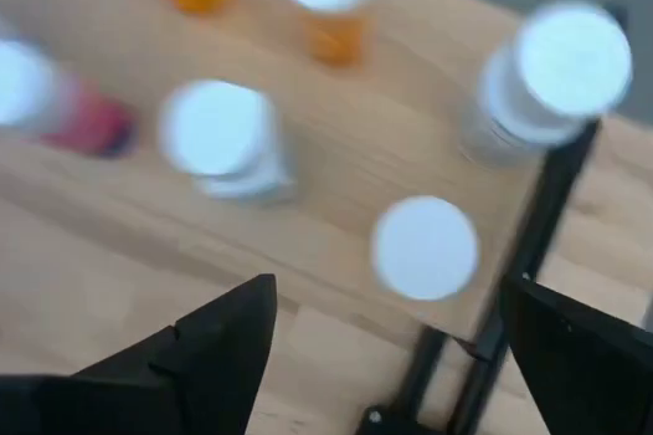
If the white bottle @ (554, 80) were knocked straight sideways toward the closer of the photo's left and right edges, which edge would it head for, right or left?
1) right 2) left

1) right

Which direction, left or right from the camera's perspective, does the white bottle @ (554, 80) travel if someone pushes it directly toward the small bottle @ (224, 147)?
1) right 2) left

2) left

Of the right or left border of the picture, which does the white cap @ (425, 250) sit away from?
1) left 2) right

1) left

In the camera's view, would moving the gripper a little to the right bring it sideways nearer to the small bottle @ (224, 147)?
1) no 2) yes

1) no

